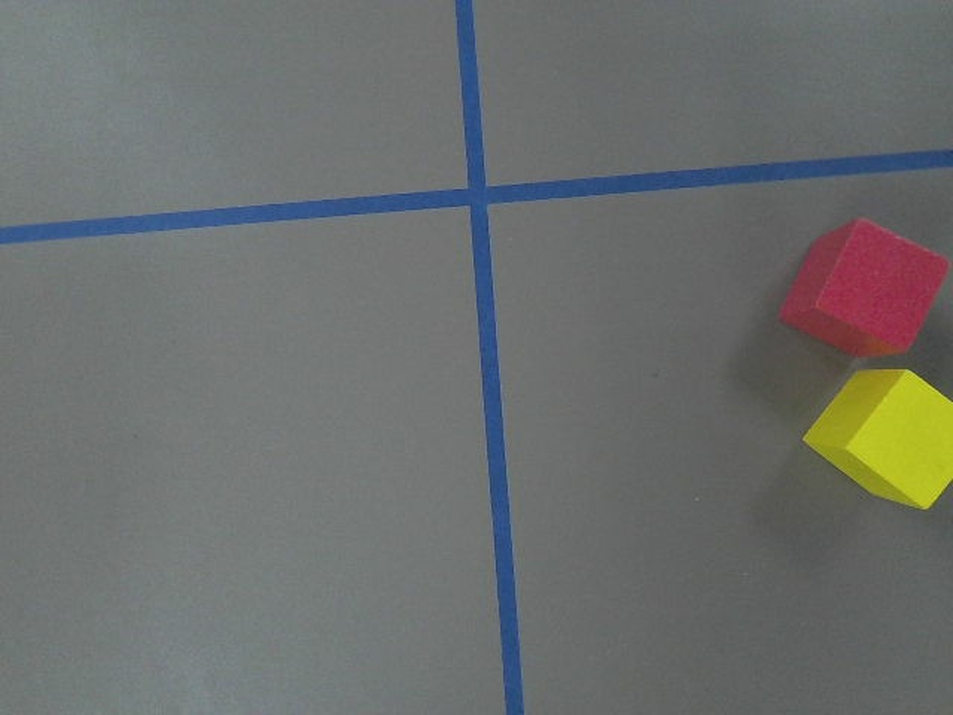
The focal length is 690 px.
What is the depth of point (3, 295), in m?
0.402
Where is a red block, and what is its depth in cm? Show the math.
Pixel: (865, 289)
Endpoints: (806, 261), (924, 318)
Size in the image = sqrt((924 - 806)^2 + (318 - 261)^2) = 131 px
Real size: about 6.3 cm
Depth = focal length * real size / size in the image = 690 * 6.3 / 131 = 33.2 cm
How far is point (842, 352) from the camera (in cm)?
38.0
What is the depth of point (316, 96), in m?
0.397
